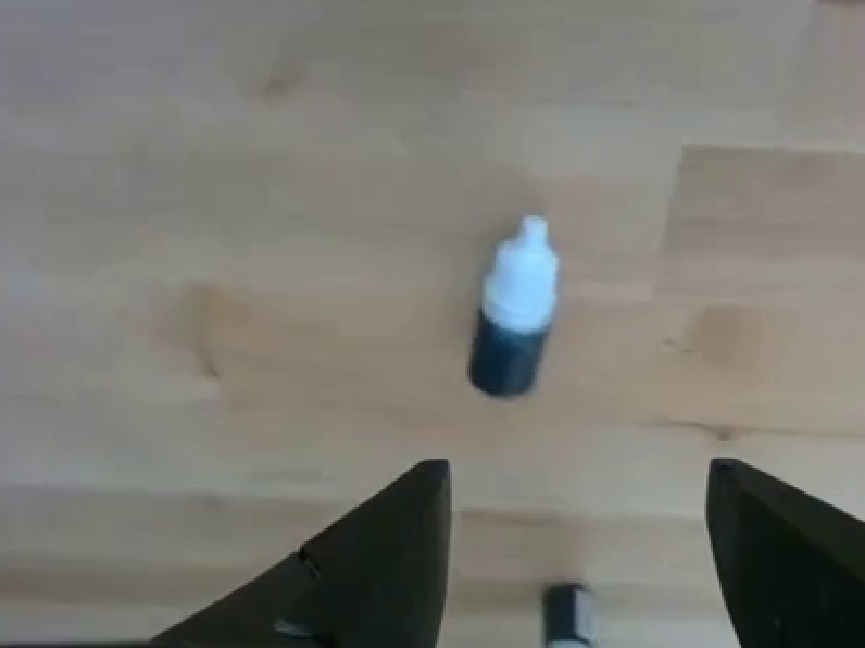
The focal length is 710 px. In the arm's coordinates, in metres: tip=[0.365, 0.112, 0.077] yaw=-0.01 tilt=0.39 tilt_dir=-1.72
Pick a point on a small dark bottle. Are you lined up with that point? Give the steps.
Small dark bottle: pixel (518, 294)
Spot straight below the gripper: (591, 217)
Gap right in the image ~ -0.017 m
Gap up in the image ~ -0.012 m
Image right, in the arm's axes = (cos(yaw), sin(yaw)) = (cos(-0.01), sin(-0.01)) = (1.000, -0.010)
Image up, in the arm's axes = (-sin(yaw), cos(yaw)) = (0.010, 1.000)
Move = gap right * image right + gap up * image up = -0.017 * (1.000, -0.010) + (-0.012) * (0.010, 1.000) = (-0.017, -0.012) m
Goal = tip + move = (0.365, 0.112) + (-0.017, -0.012) = (0.348, 0.100) m
Distance to move = sqrt((-0.017)**2 + (-0.012)**2) = 0.021 m
Lined up (within 0.02 m)? 0.021 >= 0.02, so no
